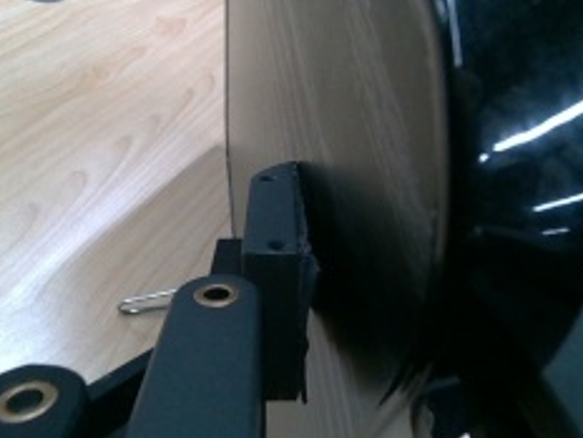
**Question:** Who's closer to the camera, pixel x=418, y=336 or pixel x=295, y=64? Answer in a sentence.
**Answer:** That's pixel x=418, y=336.

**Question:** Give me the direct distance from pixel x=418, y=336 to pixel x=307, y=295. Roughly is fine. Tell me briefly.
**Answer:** Roughly 0.03 m in a straight line.

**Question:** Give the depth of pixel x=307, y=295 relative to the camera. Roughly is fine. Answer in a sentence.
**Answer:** I'd estimate 0.09 m.

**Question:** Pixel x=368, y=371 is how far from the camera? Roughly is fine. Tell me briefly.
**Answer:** Close to 0.08 m.

